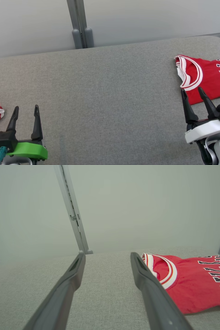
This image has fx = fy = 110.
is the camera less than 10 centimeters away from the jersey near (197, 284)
Nope.
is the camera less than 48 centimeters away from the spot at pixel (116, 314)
Yep.
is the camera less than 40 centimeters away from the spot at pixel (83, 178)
Nope.
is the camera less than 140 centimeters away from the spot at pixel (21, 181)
Yep.
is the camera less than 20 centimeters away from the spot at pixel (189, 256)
Nope.
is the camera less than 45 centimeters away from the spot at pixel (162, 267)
Yep.
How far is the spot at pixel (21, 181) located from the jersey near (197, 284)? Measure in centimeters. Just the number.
97.1
